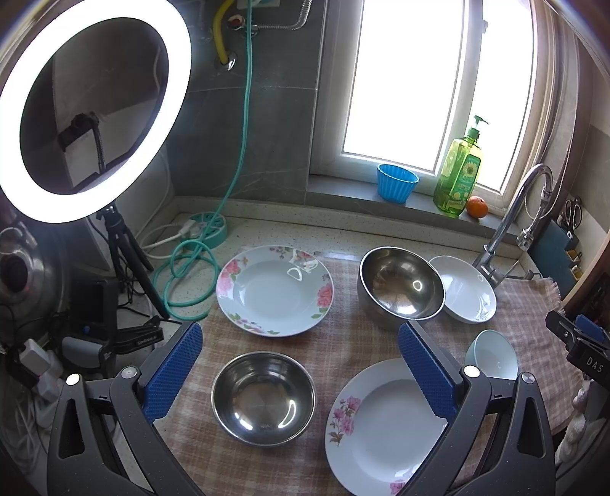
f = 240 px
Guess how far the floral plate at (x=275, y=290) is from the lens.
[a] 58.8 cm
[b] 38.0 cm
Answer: [b]
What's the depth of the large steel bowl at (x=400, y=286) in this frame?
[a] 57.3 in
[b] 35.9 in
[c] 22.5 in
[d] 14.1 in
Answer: [d]
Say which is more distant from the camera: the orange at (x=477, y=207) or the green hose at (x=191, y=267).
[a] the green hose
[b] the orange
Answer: [b]
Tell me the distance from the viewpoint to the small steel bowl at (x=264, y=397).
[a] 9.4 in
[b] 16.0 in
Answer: [a]
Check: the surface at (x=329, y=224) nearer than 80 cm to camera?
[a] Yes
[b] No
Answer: [a]
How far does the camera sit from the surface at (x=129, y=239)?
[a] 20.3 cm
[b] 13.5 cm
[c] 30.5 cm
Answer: [c]
